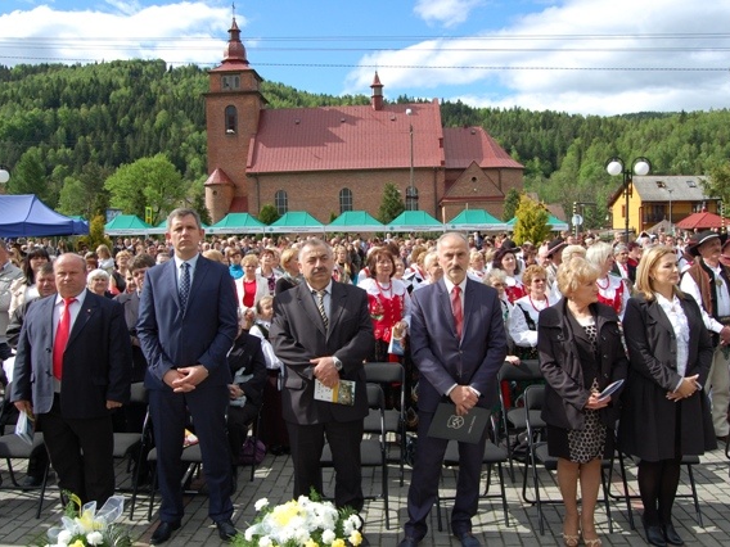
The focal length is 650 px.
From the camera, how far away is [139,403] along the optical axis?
18.9 ft

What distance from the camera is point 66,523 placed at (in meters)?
2.96

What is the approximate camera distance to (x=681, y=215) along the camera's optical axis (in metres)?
77.6

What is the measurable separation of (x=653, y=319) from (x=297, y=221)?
31.1 m

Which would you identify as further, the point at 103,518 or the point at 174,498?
the point at 174,498

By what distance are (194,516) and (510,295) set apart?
4.33m

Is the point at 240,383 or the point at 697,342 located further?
the point at 240,383

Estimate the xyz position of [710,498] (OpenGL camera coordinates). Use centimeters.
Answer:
(276, -180, -521)

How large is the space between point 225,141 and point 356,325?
5619 centimetres

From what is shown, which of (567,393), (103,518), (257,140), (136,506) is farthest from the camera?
(257,140)

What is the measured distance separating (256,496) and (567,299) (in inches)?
119

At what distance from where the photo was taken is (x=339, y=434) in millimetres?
4371

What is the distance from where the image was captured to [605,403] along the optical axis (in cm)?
415

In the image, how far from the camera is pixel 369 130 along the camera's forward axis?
200 feet

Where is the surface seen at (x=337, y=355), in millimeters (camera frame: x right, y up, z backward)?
(-180, -530, -4234)

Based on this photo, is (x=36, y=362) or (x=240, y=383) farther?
(x=240, y=383)

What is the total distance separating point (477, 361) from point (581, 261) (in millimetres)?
938

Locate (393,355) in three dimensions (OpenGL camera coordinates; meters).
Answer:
(0.31, -0.88, -7.03)

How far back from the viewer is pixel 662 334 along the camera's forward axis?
14.2ft

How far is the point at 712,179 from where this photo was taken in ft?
108

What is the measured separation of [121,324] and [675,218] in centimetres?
8290

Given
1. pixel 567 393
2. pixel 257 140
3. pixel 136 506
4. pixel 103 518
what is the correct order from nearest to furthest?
pixel 103 518 < pixel 567 393 < pixel 136 506 < pixel 257 140

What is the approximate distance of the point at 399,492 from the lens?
5485 millimetres
